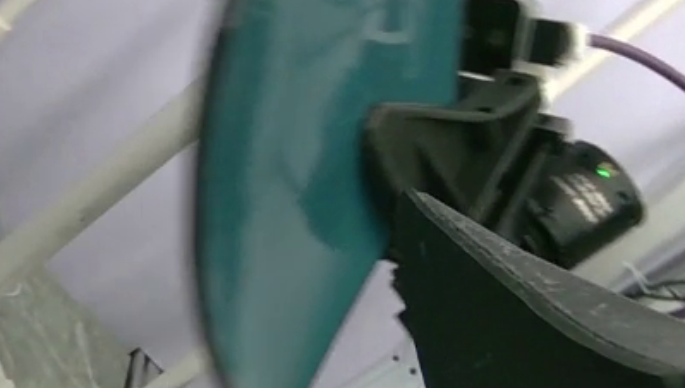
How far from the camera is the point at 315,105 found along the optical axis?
21.1 cm

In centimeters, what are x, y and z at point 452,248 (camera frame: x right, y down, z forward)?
(1.6, 0.8, 12.0)

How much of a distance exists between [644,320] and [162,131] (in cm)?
32.6

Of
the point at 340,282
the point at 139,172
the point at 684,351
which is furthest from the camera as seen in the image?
the point at 139,172

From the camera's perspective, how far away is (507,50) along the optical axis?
0.39 metres

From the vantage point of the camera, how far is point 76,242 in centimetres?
87.8

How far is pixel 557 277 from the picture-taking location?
0.11m

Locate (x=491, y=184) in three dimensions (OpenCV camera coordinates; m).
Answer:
(0.062, -0.005, 0.333)

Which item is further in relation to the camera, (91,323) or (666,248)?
(666,248)

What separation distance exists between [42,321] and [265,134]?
0.70 meters

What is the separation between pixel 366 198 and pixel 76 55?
628 mm

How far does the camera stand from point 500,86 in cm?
34.7

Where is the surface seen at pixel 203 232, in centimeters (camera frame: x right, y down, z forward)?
(-3.0, 0.8, 15.8)

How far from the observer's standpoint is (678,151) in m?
1.05

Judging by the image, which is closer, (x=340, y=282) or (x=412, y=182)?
(x=340, y=282)

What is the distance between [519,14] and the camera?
1.254 ft

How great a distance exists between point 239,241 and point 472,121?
16.6cm

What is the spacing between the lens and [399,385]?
693 mm

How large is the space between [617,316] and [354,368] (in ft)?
3.08

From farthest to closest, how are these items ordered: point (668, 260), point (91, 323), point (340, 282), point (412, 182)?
point (668, 260), point (91, 323), point (412, 182), point (340, 282)

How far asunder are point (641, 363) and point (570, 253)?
341mm

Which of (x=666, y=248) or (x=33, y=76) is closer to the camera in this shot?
(x=33, y=76)

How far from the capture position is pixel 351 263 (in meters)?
0.27
